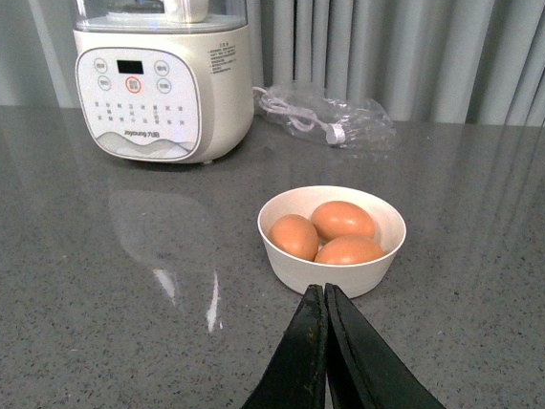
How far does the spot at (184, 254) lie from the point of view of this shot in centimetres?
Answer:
34.5 cm
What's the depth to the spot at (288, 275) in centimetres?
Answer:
28.7 cm
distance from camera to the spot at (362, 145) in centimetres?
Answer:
56.6 cm
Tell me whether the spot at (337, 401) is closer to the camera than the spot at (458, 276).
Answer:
yes
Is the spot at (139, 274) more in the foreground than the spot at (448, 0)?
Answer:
yes
